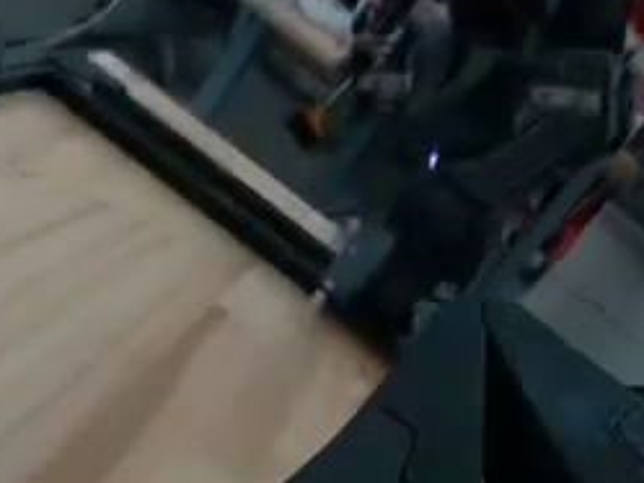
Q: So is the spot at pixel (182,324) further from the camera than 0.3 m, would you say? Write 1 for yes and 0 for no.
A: 1
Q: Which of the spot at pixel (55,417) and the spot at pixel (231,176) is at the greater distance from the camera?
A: Given the spot at pixel (55,417) and the spot at pixel (231,176), the farther one from the lens is the spot at pixel (231,176).
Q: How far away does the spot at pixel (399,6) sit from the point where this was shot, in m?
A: The depth of the spot at pixel (399,6) is 2.329 m.
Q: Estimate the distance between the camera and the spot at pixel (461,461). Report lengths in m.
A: As far as I can tell, the spot at pixel (461,461) is 0.064 m from the camera.
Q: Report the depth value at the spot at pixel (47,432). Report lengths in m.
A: From the viewpoint of this photo, the spot at pixel (47,432) is 0.444 m away.
